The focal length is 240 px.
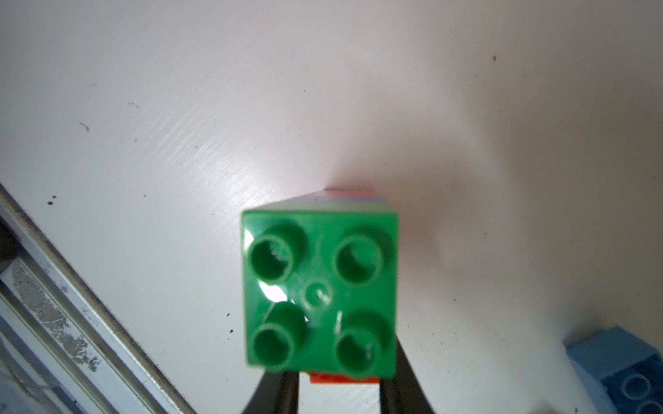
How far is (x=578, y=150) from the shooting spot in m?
0.127

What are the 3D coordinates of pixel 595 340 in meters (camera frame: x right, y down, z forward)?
(0.148, 0.070, 0.131)

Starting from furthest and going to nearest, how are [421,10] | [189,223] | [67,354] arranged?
[67,354], [189,223], [421,10]

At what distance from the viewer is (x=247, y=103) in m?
0.136

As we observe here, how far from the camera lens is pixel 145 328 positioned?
16.1 centimetres

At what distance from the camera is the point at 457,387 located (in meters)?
0.150

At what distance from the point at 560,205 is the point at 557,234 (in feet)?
0.050

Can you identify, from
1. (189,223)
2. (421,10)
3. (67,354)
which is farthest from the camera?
(67,354)

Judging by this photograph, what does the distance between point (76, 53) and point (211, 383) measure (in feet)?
0.667

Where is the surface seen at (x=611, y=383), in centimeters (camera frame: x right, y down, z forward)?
(14.3, 8.4, 11.9)

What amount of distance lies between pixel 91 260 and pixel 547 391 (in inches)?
11.73

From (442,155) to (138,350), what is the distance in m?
0.228

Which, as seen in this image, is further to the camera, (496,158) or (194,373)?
(194,373)

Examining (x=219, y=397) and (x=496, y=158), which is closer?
(x=496, y=158)

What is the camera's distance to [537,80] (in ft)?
0.407

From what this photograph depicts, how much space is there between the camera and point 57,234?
0.157 m

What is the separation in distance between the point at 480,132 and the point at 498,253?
0.066 meters

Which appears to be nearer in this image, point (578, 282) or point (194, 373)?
point (578, 282)

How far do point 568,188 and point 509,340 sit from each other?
0.293 feet

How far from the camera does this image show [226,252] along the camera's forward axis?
5.88 inches

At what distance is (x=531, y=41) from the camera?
122 mm

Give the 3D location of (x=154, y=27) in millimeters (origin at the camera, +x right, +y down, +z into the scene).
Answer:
(-99, -93, 134)

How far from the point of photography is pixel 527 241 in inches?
5.32
